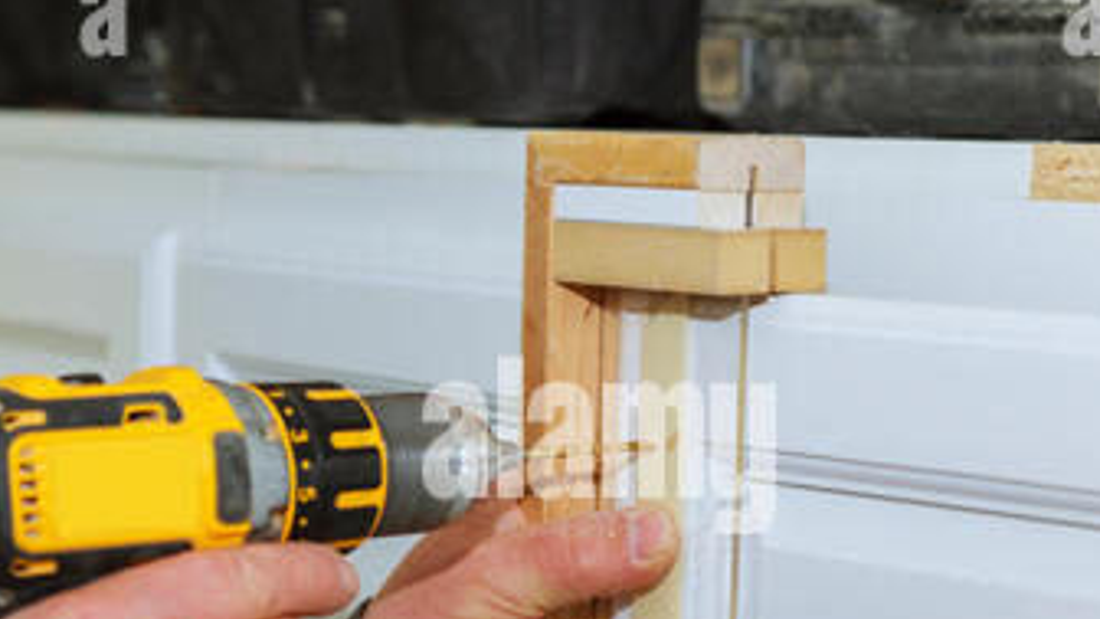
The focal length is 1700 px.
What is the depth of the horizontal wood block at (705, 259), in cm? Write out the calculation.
Edges: (549, 257), (826, 266)
Real size ≈ 11.6 cm
Size in pixels = sqrt((826 - 549)^2 + (266 - 257)^2) = 277 px
Depth = focal length * real size / size in pixels = 1700 * 11.6 / 277 = 71.2 cm
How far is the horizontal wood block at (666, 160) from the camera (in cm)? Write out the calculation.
Edges: (526, 157), (805, 166)
Real size ≈ 11.6 cm
Size in pixels = sqrt((805 - 526)^2 + (166 - 157)^2) = 279 px
Depth = focal length * real size / size in pixels = 1700 * 11.6 / 279 = 70.7 cm
